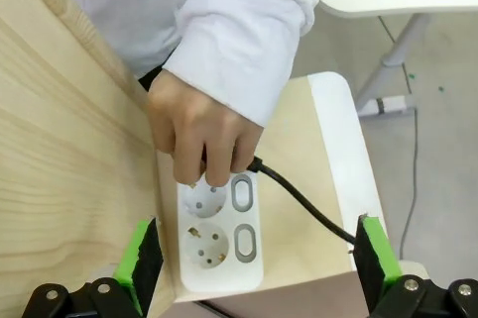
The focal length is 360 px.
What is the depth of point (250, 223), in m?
0.288
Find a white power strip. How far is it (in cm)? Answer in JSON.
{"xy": [218, 218], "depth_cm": 29.0}
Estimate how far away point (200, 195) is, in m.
0.301
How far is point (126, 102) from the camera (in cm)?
27.9
